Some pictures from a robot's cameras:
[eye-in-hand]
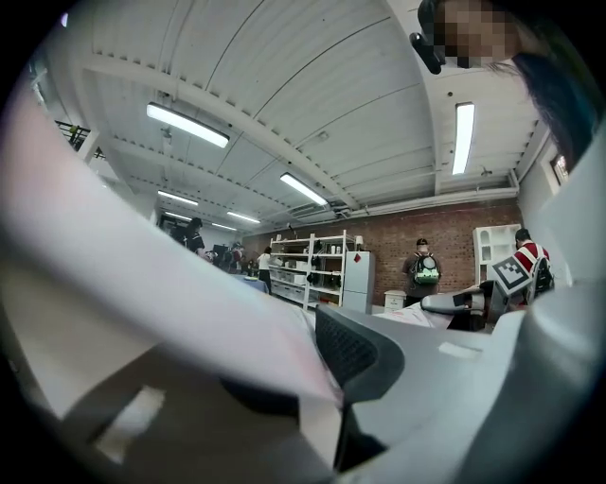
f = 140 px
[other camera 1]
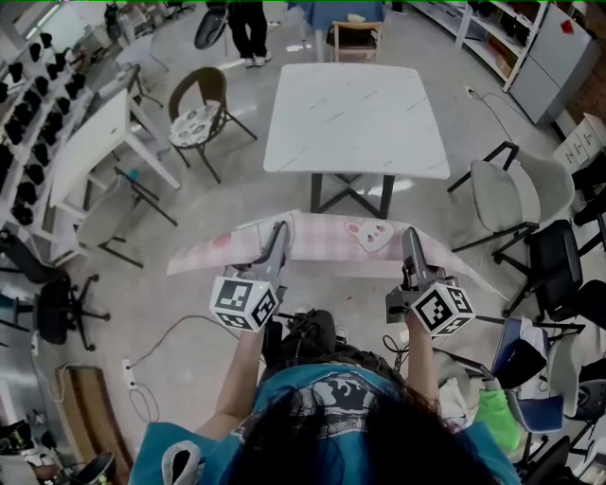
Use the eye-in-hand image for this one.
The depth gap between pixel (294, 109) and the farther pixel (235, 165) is 1.18 m.
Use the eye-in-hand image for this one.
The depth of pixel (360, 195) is 3.29 m.
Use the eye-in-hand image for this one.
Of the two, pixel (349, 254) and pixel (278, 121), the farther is pixel (349, 254).
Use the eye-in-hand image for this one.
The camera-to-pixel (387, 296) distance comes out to 2.40 m.
